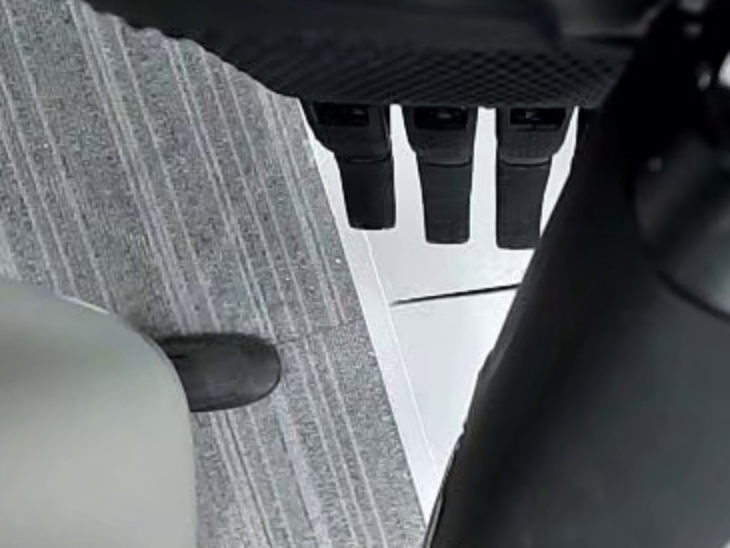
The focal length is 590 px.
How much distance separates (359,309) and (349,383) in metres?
0.076

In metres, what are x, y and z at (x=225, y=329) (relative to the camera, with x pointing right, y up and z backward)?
(-0.127, -0.052, -0.604)

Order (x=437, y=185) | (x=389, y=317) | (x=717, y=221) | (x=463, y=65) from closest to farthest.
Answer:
(x=717, y=221) → (x=463, y=65) → (x=437, y=185) → (x=389, y=317)

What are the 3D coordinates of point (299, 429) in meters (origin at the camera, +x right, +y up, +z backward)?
(-0.061, -0.152, -0.610)

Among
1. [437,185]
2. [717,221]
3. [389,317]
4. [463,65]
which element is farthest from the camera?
[389,317]

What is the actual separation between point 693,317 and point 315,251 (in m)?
0.592

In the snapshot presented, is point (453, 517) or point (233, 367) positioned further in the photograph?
point (233, 367)

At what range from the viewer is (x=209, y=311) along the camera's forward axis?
60.2cm

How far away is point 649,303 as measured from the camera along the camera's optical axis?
40 mm

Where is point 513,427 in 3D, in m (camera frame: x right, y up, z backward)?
(0.014, -0.014, -0.054)

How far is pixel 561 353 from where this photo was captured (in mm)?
47

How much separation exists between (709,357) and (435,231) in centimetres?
12.8

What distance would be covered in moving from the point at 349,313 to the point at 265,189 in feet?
0.483

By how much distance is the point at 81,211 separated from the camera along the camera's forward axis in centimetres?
58.7

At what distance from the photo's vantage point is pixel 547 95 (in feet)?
0.228

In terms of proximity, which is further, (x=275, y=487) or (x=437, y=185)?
(x=275, y=487)

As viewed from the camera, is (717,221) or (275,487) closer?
(717,221)

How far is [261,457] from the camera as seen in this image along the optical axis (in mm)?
600

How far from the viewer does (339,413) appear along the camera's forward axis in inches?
24.37

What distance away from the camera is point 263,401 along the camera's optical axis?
60.6 centimetres

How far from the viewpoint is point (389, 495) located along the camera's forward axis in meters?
0.625

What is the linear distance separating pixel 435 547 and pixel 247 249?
1.823ft
